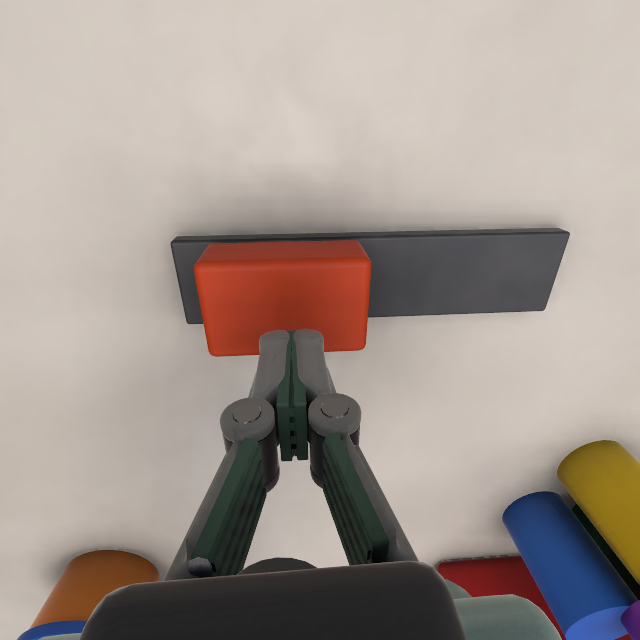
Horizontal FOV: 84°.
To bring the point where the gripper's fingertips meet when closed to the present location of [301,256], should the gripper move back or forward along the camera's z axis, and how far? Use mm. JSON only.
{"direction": "forward", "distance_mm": 26}

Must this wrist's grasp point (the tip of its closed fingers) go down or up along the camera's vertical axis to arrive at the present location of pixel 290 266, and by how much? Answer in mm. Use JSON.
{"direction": "up", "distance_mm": 45}

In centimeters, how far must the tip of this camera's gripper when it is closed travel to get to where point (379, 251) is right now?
9.4

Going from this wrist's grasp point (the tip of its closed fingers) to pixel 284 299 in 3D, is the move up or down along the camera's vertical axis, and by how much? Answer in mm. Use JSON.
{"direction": "up", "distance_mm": 30}

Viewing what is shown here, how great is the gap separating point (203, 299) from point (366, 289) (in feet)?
0.245

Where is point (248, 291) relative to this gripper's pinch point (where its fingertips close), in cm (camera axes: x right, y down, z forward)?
(-2.2, -3.4, 2.6)

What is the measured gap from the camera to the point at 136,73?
15.9cm

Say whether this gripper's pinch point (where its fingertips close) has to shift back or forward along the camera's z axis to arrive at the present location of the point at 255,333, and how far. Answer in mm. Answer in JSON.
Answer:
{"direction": "forward", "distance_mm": 36}

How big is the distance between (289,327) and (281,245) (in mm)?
41

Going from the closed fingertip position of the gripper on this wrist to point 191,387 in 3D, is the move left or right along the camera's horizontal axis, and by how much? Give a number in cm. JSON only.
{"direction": "left", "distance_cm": 7.8}

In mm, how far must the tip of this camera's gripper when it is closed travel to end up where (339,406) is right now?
39

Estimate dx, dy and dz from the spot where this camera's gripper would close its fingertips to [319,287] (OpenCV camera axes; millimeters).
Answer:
(10, -36, 27)

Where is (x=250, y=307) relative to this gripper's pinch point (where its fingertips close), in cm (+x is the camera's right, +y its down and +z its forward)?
(-2.2, -2.7, 2.9)

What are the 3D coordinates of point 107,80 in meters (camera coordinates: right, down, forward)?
(-0.096, -0.108, 0.159)

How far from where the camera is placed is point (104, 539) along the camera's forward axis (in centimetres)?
31.4

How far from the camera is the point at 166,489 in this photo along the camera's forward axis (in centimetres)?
28.9

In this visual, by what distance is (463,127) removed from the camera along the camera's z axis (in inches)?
7.05

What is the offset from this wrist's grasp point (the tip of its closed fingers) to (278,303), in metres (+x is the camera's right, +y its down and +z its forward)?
(-0.009, -0.029, 0.029)

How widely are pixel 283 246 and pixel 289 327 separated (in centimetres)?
4.0

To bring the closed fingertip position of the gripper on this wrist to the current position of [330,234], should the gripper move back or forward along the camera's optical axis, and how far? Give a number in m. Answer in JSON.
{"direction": "forward", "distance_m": 0.060}
